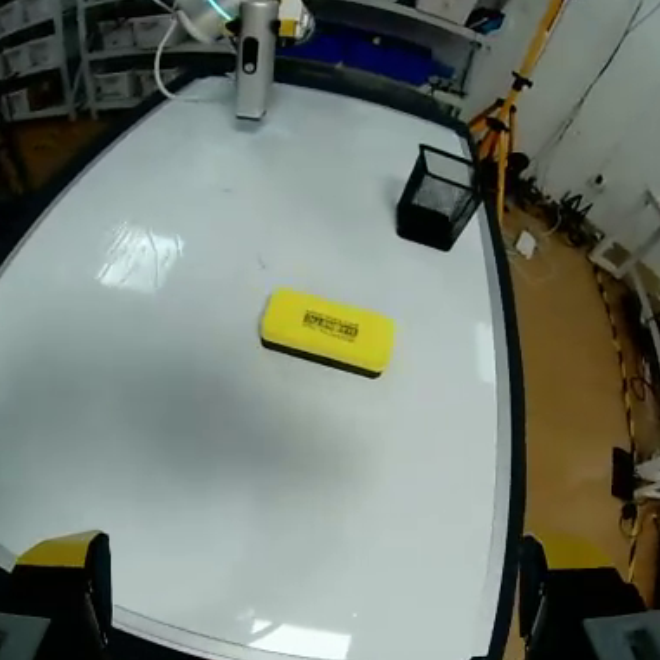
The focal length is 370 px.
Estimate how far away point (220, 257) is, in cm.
34.4
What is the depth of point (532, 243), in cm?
174.5
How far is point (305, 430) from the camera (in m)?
0.28
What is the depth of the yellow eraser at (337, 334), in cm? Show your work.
Physical size ≈ 10.7 cm
Edge pixels: (264, 315), (390, 349)
Size in the image = sqrt((390 - 264)^2 + (349 - 315)^2) = 131 px
Depth = focal length * physical size / size in the image = 370 * 10.7 / 131 = 30.2 cm
